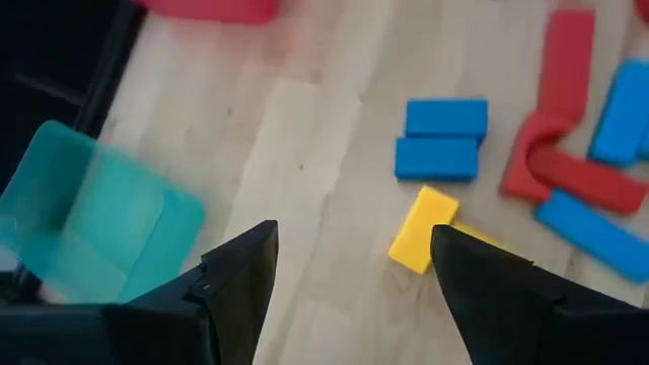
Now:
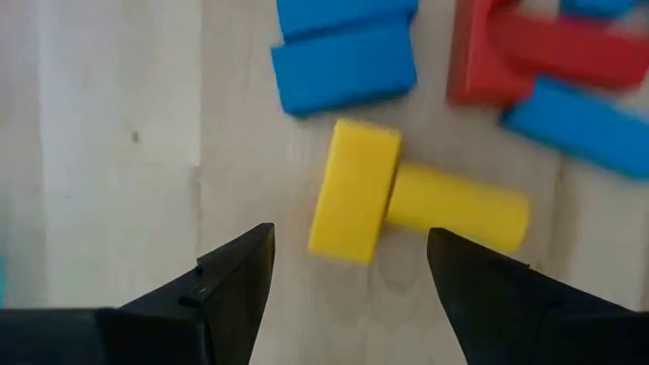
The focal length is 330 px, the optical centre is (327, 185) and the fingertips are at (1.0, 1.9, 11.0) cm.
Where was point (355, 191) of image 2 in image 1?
[423, 228]
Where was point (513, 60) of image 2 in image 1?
[545, 177]
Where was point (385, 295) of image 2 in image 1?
[427, 312]
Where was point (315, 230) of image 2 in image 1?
[394, 246]
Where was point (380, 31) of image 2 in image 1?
[459, 144]
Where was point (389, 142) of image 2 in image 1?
[451, 204]
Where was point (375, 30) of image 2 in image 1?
[457, 142]
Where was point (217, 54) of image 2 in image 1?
[363, 134]
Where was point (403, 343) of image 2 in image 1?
[432, 352]
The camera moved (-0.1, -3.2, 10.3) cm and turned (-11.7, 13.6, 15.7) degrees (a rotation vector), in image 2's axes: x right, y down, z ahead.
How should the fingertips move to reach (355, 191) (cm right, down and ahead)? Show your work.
Match in image 1: (423, 228)
Lens distortion: small
With the camera's turn undone = (423, 228) rotated by (11.7, -13.6, -15.7) degrees = (341, 144)
Shift in y = 144 - 191 = -47 px
Pixels from centre = 144 - 185 = -41 px
Depth = (focal length * move down - pixels from centre * move ahead) / shift = (330 * (-3.2) - (-41) * 10.3) / (-47) = (-1056 - (-422.3)) / (-47) = -633.7 / (-47) = 13.5 cm
Right of the camera = (x - centre x) * depth / focal length = (355 - 327) * 13.5 / 330 = 1.1 cm
Down from the camera = (y - centre y) * depth / focal length = (191 - 185) * 13.5 / 330 = 0.2 cm
Offset = (right, down, depth) - fingertips = (1.1, 0.2, 13.5) - (1.0, 1.9, 11.0) = (0.1, -1.7, 2.5) cm
Between the fingers? no
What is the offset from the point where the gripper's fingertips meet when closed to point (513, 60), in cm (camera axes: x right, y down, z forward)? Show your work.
Match in image 1: (545, 177)
Lens distortion: small
With the camera's turn undone = (545, 177) rotated by (11.7, -13.6, -15.7) degrees = (435, 69)
Shift in x = 435 - 513 = -78 px
Pixels from centre = 435 - 327 = 108 px
Depth = (focal length * move right - pixels from centre * move ahead) / shift = (330 * (-0.1) - 108 * 10.3) / (-78) = (-33 - 1112.4) / (-78) = -1145.4 / (-78) = 14.7 cm
Right of the camera: about 8.5 cm
Down from the camera: about -5.6 cm
Offset = (right, down, depth) - fingertips = (8.5, -5.6, 14.7) - (1.0, 1.9, 11.0) = (7.5, -7.5, 3.7) cm
Between the fingers? no
